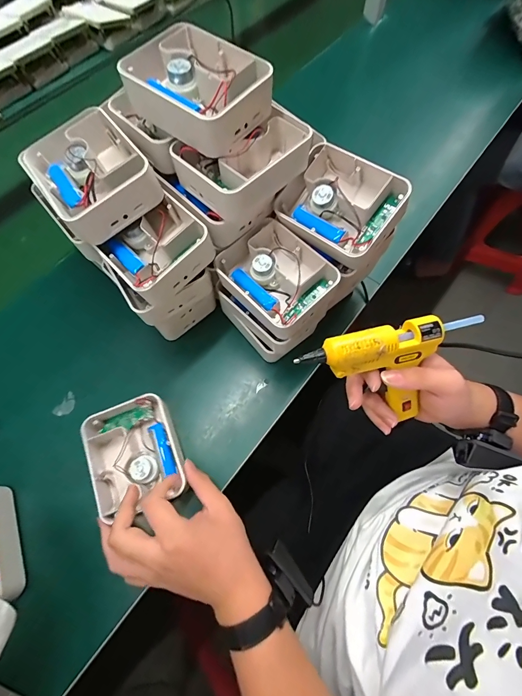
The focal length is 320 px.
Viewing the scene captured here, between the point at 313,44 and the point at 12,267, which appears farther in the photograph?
the point at 313,44

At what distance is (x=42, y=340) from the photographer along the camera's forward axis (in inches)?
21.14

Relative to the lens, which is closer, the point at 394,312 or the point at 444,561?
the point at 444,561

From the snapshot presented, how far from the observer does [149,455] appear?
40.0 centimetres

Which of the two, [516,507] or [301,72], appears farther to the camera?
[301,72]

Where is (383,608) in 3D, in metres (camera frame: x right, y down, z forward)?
(0.132, 0.282, 0.344)

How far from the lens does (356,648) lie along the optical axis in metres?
0.355

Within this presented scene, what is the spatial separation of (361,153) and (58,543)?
62.46 inches

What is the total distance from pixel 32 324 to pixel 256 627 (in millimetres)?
537

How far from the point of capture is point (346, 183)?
1.285ft

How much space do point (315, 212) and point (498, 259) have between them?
1.249m

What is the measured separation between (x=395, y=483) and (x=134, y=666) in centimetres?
46.3

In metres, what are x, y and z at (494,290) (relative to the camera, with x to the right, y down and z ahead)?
(0.985, -0.241, 1.354)

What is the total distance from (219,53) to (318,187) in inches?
6.38

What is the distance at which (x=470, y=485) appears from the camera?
33.9cm

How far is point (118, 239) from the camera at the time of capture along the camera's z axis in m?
0.352

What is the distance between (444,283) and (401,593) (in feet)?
4.421

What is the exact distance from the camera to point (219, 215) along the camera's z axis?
13.29 inches

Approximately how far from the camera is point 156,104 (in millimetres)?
300

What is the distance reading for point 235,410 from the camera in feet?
1.438

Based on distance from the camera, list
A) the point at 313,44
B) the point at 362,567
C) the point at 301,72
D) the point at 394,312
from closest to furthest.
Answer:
the point at 362,567 < the point at 313,44 < the point at 301,72 < the point at 394,312

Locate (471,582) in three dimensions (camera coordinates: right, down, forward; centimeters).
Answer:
(17.4, 19.4, 26.4)

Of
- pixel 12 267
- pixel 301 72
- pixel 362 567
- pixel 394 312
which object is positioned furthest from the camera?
pixel 394 312
